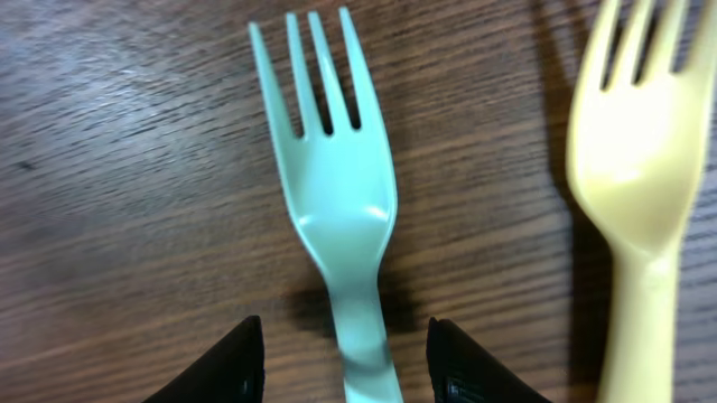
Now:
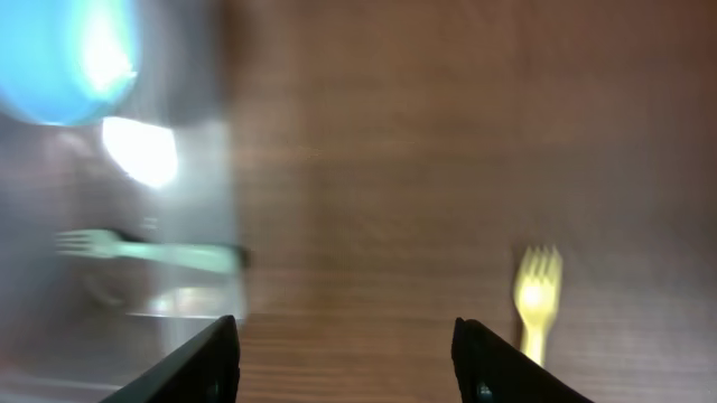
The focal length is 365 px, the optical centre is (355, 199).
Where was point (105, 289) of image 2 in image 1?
out of view
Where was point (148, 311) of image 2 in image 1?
out of view
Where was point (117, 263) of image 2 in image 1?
out of view
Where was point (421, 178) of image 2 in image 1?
out of view
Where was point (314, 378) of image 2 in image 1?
out of view
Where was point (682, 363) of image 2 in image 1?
out of view
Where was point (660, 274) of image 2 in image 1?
out of view
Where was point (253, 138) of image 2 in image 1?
out of view
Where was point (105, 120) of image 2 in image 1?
out of view
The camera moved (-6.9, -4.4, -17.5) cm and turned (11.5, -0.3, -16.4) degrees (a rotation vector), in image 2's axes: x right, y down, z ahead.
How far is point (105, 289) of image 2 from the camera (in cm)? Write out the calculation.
Same point in image 1: out of view, so can't triangulate
Depth by eye ≈ 33.0 cm
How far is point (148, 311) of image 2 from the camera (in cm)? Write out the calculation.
Same point in image 1: out of view, so can't triangulate
Depth by eye ≈ 32.5 cm
